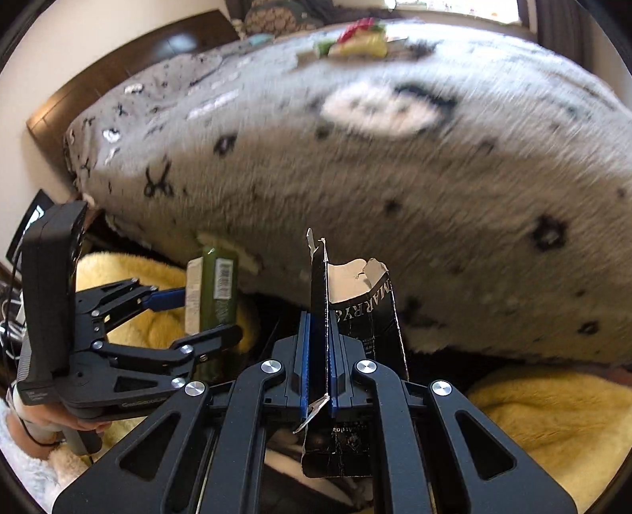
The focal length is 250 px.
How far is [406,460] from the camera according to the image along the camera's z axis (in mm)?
38

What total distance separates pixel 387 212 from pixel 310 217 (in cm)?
5.3

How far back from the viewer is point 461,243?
12.3 cm

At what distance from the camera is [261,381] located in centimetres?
6.8

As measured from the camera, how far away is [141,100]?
0.59 meters

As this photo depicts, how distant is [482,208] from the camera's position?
10.7 cm

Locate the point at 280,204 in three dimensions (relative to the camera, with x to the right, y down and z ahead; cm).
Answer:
(-2.5, -3.7, 17.0)

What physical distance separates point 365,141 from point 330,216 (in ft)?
0.17

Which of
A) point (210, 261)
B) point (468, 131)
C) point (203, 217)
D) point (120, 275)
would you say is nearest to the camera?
point (468, 131)

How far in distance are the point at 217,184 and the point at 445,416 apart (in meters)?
0.21

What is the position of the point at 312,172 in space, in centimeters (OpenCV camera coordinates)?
(-0.2, -5.3, 14.9)

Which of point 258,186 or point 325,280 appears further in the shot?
point 258,186

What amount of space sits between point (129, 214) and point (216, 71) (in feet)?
2.73

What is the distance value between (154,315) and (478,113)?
385 mm

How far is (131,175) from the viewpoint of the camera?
0.897ft

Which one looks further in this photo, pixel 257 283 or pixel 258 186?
pixel 257 283

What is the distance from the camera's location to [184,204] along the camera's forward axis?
0.746 ft

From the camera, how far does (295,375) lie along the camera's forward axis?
75mm

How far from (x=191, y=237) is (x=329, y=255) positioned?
7.51 inches

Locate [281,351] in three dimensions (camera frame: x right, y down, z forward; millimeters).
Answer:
(-13, 37, 89)

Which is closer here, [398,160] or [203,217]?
[398,160]

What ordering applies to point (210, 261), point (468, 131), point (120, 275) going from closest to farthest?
point (468, 131)
point (210, 261)
point (120, 275)

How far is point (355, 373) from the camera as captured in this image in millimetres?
73
